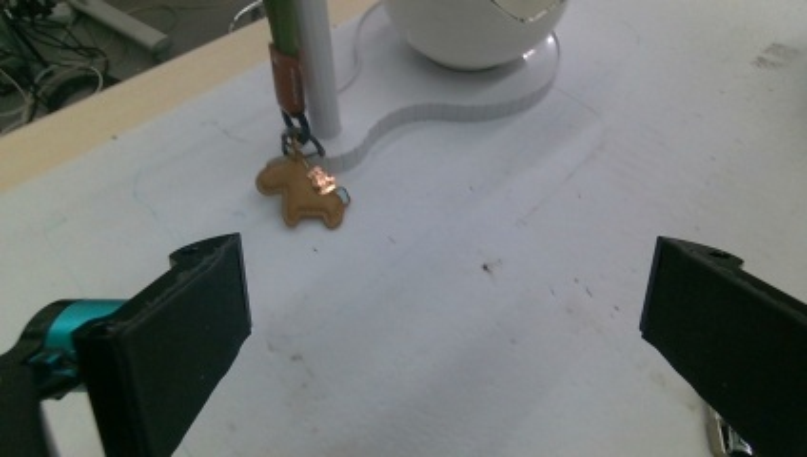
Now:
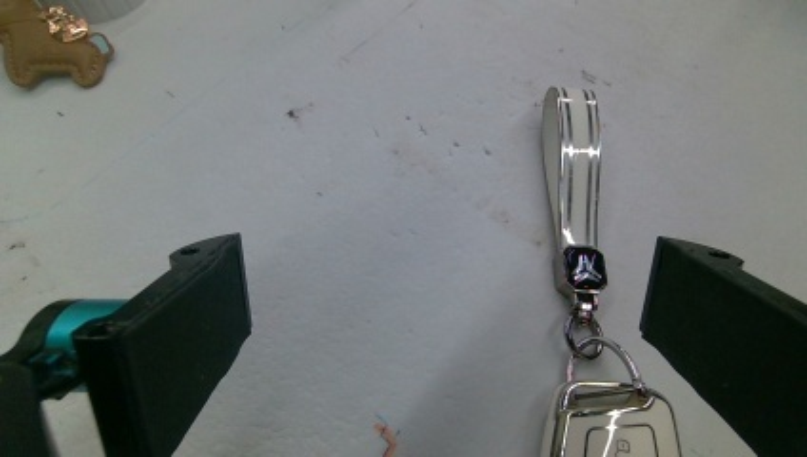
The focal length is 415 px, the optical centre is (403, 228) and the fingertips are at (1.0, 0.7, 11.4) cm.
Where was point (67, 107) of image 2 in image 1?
[320, 245]
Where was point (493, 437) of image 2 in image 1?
out of view
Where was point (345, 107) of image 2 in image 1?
[526, 265]
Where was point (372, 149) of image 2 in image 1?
[550, 306]
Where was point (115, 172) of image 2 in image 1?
[358, 304]
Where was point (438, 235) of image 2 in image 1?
[609, 389]
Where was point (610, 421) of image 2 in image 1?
out of view
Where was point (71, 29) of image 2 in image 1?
[325, 184]
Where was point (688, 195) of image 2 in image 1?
out of view
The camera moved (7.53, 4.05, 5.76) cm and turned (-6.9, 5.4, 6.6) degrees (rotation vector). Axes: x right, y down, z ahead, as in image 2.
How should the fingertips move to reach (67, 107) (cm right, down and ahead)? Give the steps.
In image 1: (320, 245)
Lens distortion: small
Corrected for the turn = (320, 245) rotated by (6.9, -5.4, -6.6) degrees = (278, 207)
Shift in x = 278 − 67 = 211 px
Pixels from centre = 278 − 403 = -125 px
Depth = (focal length × move right − pixels from centre × move ahead) / shift = (415 × 7.53 − (-125) × 5.76) / 211 = (3124.95 − (-720)) / 211 = 3844.95 / 211 = 18.2 cm
Right of the camera ≈ -14.9 cm
Down from the camera ≈ -5.4 cm
From the fingertips = (right, down, depth) − fingertips = (-14.9, -5.4, 18.2) − (1.0, 0.7, 11.4) = (-15.9, -6.1, 6.8) cm
If I closed now, would that point be between the fingertips? no
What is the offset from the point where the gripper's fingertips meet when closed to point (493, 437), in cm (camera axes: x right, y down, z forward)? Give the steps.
In image 1: out of view, so can't triangulate
Depth ≈ 13.3 cm
Right of the camera = (x − centre x) × depth / focal length = (493 − 403) × 13.3 / 415 = 2.9 cm
Down from the camera = (y − centre y) × depth / focal length = (437 − 228) × 13.3 / 415 = 6.7 cm
From the fingertips = (right, down, depth) − fingertips = (2.9, 6.7, 13.3) − (1.0, 0.7, 11.4) = (1.9, 6.0, 1.9) cm
If I closed now, would that point be between the fingertips? no
